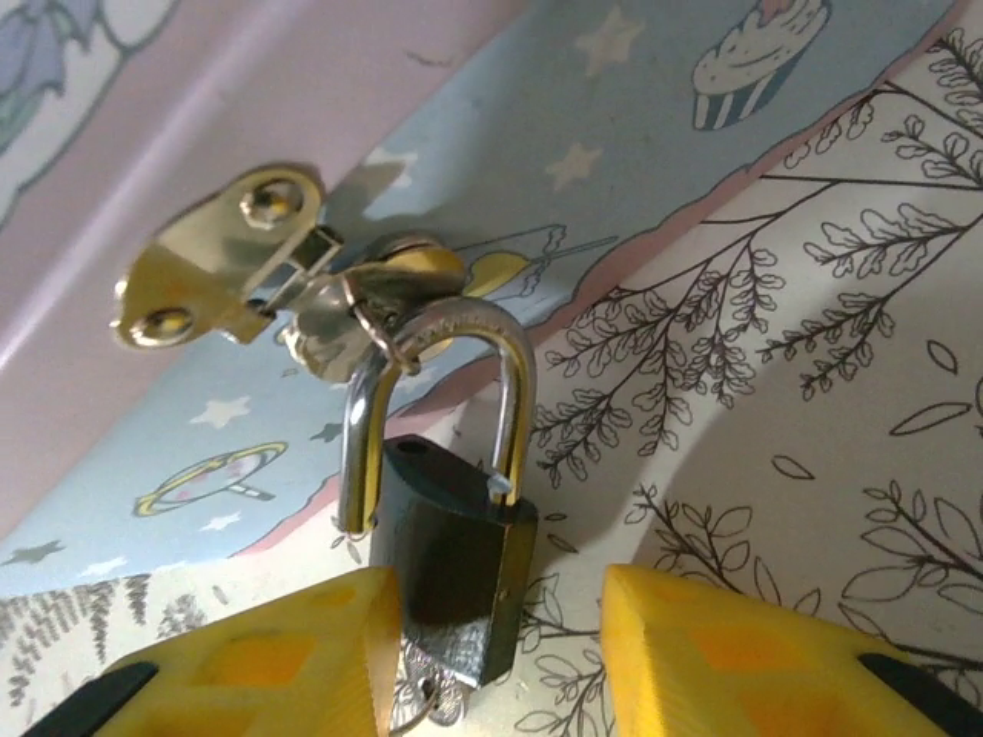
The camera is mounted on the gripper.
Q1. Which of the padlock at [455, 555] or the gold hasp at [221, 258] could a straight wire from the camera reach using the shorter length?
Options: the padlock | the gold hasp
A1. the gold hasp

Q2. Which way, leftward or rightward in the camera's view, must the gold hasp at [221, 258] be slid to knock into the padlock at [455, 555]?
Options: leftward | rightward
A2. rightward

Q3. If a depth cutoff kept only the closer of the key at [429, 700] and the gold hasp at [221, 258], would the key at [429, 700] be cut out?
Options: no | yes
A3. yes

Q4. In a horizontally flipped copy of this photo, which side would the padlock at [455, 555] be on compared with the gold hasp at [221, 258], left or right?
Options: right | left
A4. left

